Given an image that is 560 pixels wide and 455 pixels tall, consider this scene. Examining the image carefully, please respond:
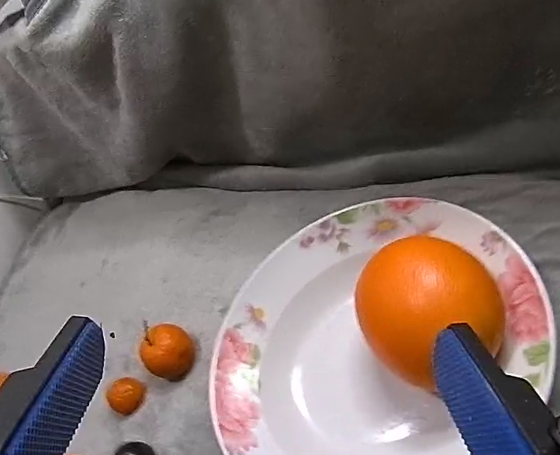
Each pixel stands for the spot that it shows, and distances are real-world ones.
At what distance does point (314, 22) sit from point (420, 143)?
0.11 meters

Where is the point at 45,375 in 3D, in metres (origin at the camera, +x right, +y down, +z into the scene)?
(-0.046, 0.030, 0.083)

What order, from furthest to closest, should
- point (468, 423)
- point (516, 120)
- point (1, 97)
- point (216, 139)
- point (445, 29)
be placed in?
point (1, 97)
point (216, 139)
point (516, 120)
point (445, 29)
point (468, 423)

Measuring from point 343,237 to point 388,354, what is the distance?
9.2 cm

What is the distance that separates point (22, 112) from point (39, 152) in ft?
0.15

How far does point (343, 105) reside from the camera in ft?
0.90

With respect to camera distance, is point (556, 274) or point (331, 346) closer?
point (556, 274)

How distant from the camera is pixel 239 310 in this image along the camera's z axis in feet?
0.91

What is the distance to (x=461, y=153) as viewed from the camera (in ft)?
0.93

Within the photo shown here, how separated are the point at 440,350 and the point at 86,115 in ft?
1.18

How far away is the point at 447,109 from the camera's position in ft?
0.84

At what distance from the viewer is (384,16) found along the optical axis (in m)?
0.21

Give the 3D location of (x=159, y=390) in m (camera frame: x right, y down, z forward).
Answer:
(-0.082, 0.112, 0.308)

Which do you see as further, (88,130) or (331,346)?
(88,130)

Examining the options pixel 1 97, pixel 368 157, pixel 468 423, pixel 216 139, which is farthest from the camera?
pixel 1 97

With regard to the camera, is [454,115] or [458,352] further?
[454,115]

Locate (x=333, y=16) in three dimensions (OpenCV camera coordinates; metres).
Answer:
(0.027, -0.102, 0.216)

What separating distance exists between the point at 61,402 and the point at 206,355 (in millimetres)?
229

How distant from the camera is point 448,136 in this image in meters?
0.28

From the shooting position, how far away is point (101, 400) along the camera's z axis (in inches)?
12.85

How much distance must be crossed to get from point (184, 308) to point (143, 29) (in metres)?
0.20

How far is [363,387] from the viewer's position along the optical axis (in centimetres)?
24.1

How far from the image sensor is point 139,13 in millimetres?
264
